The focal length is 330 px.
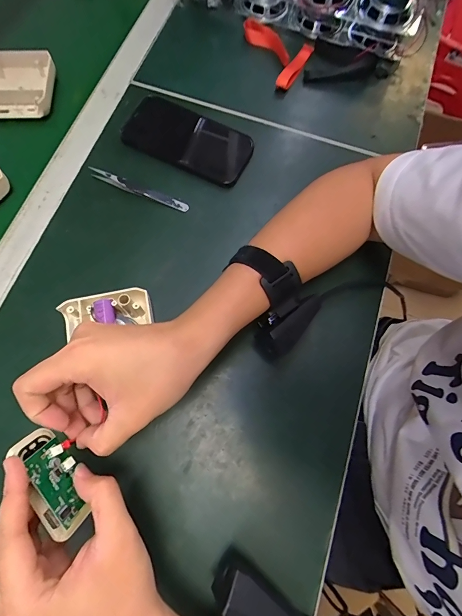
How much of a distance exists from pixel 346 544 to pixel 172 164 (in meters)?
0.533

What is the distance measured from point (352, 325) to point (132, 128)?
1.195 feet

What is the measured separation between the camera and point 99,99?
44.2 centimetres

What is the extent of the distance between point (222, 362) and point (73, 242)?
23.7 centimetres

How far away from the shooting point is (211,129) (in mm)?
421

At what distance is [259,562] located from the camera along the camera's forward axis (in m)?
0.297

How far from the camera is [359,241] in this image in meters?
0.343

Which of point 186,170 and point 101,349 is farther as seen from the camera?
point 186,170

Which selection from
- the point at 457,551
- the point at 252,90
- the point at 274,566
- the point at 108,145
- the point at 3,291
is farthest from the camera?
the point at 252,90

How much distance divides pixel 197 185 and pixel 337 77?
26.7 cm

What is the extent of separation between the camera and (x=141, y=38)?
1.532 feet

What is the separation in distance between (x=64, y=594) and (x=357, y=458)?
34.6cm

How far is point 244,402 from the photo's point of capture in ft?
1.133

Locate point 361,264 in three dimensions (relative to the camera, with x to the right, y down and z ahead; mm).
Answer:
(148, -49, 370)

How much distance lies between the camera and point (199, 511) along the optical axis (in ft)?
1.009

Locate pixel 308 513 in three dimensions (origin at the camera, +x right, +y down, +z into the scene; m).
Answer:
(0.075, 0.198, 0.316)

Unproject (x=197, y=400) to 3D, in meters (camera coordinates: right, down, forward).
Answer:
(-0.035, 0.095, 0.335)

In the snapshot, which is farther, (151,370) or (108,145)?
(108,145)

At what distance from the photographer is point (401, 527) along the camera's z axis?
0.305 meters

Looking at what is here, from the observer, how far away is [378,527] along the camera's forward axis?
0.400 m

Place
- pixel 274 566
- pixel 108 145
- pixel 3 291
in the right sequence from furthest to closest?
pixel 108 145, pixel 3 291, pixel 274 566

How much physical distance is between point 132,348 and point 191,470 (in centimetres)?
15.8

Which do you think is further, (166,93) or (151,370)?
(166,93)
